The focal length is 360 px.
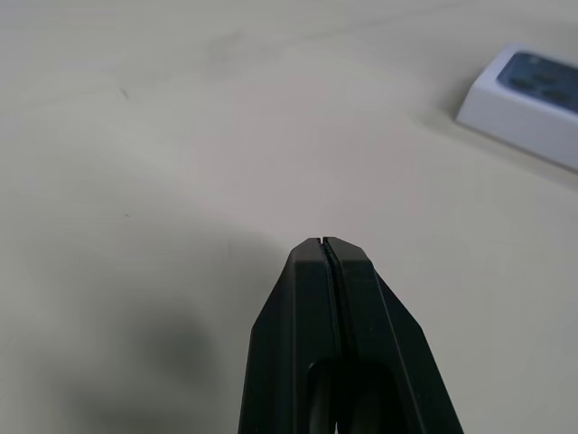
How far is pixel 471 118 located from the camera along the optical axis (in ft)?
0.707

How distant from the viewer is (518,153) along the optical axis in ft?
0.654

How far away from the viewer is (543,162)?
0.196 meters

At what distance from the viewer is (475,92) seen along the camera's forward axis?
0.217m

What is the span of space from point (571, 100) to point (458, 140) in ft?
0.242

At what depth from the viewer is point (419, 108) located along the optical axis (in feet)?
0.715

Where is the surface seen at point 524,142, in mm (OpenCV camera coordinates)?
(138, -45, 206)

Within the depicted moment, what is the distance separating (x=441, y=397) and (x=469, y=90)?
234 millimetres

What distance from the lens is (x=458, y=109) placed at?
220 mm

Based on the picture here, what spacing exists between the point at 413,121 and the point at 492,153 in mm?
47

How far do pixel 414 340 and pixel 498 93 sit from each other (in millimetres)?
204

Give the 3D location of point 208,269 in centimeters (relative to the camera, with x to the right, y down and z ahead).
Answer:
(-2.8, 1.8, 12.3)

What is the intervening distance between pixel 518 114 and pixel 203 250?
19.9 cm

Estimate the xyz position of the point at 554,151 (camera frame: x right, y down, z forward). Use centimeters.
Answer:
(15.4, -3.9, 20.4)

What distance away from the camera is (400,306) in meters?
0.068

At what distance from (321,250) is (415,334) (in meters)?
0.028

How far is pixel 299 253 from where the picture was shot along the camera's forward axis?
0.081 meters

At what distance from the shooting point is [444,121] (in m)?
0.211
